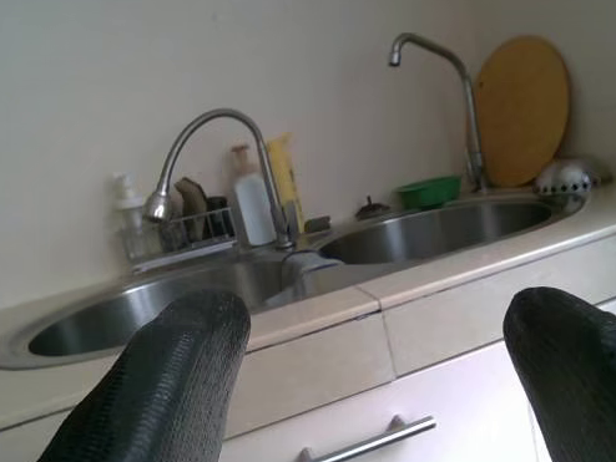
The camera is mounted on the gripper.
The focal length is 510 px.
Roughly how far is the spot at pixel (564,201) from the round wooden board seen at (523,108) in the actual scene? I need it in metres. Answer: Just about 0.252 m.
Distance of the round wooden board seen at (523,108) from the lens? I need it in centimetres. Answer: Maybe 92.4 cm.
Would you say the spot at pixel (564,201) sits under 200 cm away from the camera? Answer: Yes
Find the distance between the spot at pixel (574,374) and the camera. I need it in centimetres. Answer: Roughly 7.2 cm.
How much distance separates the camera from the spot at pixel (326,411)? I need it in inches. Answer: Depth: 18.3 in.
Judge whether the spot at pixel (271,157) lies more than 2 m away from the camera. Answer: No
